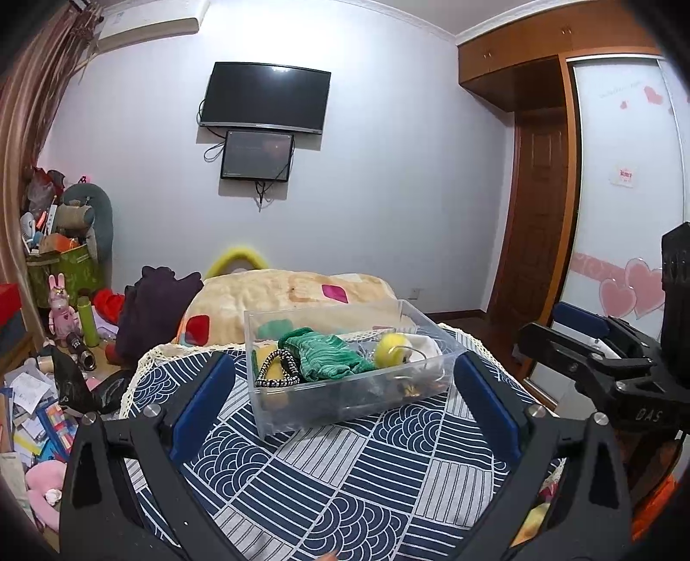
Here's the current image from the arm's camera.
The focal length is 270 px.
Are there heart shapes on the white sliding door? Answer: Yes, pink hearts.
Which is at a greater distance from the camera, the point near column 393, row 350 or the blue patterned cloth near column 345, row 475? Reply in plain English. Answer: Between the blue patterned cloth near column 345, row 475 and the point near column 393, row 350, the one that lies farther from the camera is the point near column 393, row 350.
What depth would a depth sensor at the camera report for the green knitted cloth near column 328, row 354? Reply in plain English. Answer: The depth of the green knitted cloth near column 328, row 354 is 25.5 centimeters.
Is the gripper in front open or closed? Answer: The gripper in front is open, with its jaws spread wide apart.
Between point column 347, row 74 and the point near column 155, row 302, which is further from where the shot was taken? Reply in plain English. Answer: Measured from the camera, the farther of the point near column 155, row 302 and point column 347, row 74 is point column 347, row 74.
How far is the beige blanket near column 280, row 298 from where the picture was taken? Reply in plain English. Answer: The distance from the camera to the beige blanket near column 280, row 298 is 77.6 centimeters.
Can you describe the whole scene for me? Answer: This is a home room with pale walls, where a cloth-covered surface holds an open container of assorted small items. Two dark screens hang on the far wall, a brown curtain and a cluttered pile of belongings are on the left, and a white sliding door with pink hearts is on the right. Dark gripper jaws with blue pads reach in from the lower edges.
